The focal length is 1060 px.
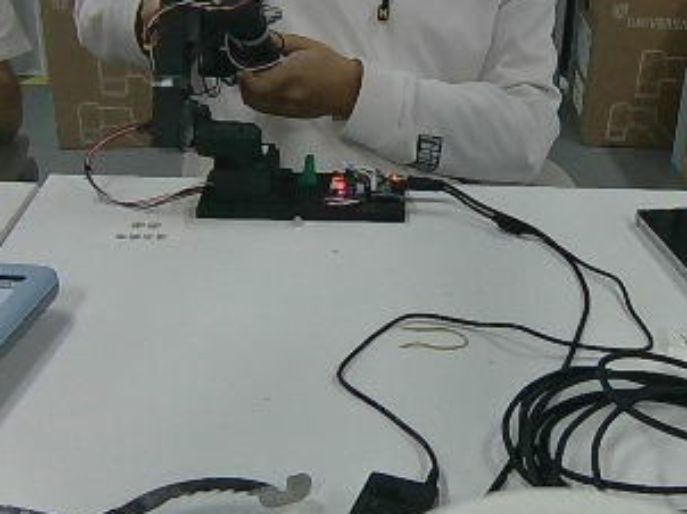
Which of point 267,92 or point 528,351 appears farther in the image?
point 267,92

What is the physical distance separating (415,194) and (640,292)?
0.262 metres

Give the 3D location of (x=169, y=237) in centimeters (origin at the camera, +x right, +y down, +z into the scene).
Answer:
(-15.5, -1.8, 98.1)

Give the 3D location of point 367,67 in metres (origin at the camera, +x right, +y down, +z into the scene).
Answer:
(0.028, -0.220, 1.230)

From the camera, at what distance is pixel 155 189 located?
1.063 m

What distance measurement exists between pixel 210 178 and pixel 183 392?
0.306 meters

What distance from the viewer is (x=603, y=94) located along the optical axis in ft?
9.523

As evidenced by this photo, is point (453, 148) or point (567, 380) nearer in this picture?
point (567, 380)

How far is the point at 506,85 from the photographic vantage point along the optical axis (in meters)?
1.336

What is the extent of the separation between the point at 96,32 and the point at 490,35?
0.495 m

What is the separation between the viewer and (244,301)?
34.94 inches

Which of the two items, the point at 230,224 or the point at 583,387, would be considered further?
the point at 230,224

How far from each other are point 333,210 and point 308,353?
224 mm

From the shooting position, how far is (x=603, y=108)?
292.2cm

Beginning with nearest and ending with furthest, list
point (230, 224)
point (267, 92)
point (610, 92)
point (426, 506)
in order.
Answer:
point (426, 506) → point (230, 224) → point (267, 92) → point (610, 92)

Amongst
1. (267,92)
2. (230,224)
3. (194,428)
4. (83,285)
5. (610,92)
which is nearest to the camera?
(194,428)

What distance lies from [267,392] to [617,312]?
30.1 cm

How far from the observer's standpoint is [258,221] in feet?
3.304

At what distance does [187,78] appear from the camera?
3.365 ft

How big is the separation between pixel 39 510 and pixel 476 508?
578mm

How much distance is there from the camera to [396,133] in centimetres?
123.2

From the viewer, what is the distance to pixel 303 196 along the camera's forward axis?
40.26 inches

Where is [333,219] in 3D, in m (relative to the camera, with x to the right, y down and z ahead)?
(-0.009, -0.036, 1.011)
